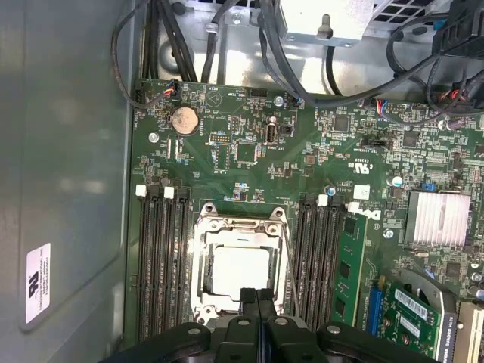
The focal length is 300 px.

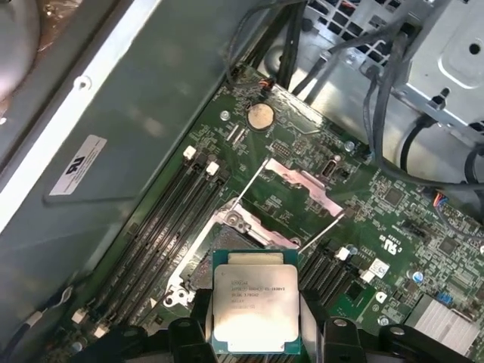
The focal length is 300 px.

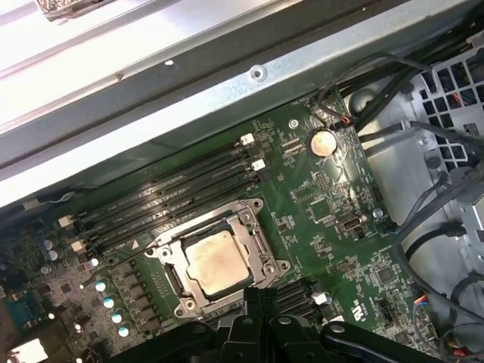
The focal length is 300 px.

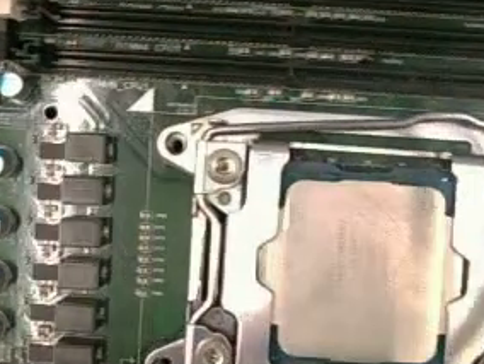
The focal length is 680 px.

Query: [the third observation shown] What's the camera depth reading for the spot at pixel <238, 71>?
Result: 8.8 cm
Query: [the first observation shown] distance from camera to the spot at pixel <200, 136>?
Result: 23.4 cm
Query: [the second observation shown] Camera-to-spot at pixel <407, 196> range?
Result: 23.7 cm
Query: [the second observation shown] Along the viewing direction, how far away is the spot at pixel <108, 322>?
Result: 22.6 cm
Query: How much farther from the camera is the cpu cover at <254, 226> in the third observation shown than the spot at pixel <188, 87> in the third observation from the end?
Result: 5.3 cm
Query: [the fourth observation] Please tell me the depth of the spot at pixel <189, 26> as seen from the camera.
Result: 16.8 cm
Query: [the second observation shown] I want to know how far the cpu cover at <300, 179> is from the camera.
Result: 23.6 cm
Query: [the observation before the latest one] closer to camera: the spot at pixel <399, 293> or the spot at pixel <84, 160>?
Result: the spot at pixel <84, 160>
